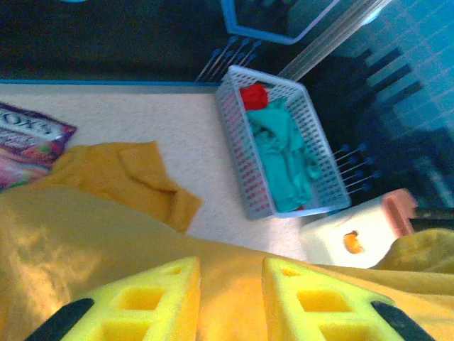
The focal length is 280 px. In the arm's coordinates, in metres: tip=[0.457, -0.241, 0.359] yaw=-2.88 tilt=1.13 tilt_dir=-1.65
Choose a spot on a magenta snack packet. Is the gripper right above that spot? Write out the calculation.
Magenta snack packet: pixel (33, 138)
Where the gripper would land: (73, 316)
Gap right in the image ≈ -0.109 m
Gap up in the image ≈ 0.202 m
Image right, in the arm's axes = (cos(yaw), sin(yaw)) = (cos(-2.88), sin(-2.88)) = (-0.966, -0.259)
Image up, in the arm's axes = (-sin(yaw), cos(yaw)) = (0.259, -0.966)
Move = gap right × image right + gap up × image up = -0.109 × (-0.966, -0.259) + 0.202 × (0.259, -0.966) = (0.158, -0.167) m
Goal = tip + move = (0.457, -0.241) + (0.158, -0.167) = (0.615, -0.408) m
Length of the move = √(0.158² + (-0.167)²) = 0.230 m
Lined up (within 0.02 m)? 0.230 ≥ 0.02, so no
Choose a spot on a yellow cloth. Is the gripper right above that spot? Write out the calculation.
Yellow cloth: pixel (123, 173)
Where the gripper would land: (73, 316)
Gap right in the image ≈ 0.017 m
Gap up in the image ≈ 0.203 m
Image right, in the arm's axes = (cos(yaw), sin(yaw)) = (cos(-2.88), sin(-2.88)) = (-0.966, -0.259)
Image up, in the arm's axes = (-sin(yaw), cos(yaw)) = (0.259, -0.966)
Move = gap right × image right + gap up × image up = 0.017 × (-0.966, -0.259) + 0.203 × (0.259, -0.966) = (0.036, -0.201) m
Goal = tip + move = (0.457, -0.241) + (0.036, -0.201) = (0.493, -0.442) m
Length of the move = √(0.036² + (-0.201)²) = 0.204 m
Lined up (within 0.02 m)? 0.204 ≥ 0.02, so no
